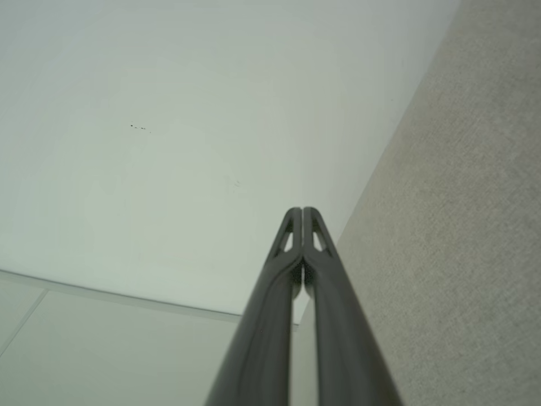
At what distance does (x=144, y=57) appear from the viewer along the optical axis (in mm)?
591

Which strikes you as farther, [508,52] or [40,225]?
[40,225]

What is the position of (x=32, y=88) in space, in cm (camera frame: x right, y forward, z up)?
(-55.1, 66.6, 26.5)

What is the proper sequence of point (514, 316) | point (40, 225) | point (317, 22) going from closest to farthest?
point (514, 316) → point (317, 22) → point (40, 225)

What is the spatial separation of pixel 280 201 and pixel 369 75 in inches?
15.02

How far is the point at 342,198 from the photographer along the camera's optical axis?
0.724m

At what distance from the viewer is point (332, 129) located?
61.6cm

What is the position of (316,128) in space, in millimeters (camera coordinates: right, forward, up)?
(105, 619, 172)

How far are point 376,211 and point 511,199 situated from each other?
21.0 cm

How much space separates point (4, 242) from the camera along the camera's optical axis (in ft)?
3.315

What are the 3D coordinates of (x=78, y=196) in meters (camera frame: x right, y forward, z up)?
(-0.559, 0.847, 0.020)

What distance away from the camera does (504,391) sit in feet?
0.471

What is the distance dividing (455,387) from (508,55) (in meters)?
0.253

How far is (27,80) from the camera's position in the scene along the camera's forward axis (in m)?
0.657

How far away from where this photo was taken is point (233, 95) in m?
0.607

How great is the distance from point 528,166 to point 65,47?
31.85 inches

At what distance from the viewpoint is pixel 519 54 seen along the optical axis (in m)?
0.179

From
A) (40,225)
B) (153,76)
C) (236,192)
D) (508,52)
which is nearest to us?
(508,52)

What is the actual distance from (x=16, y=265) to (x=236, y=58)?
45.68 inches

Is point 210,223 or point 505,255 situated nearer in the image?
point 505,255

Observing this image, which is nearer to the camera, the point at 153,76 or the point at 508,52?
the point at 508,52

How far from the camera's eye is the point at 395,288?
0.276 m

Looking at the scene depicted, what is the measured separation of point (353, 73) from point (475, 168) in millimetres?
413
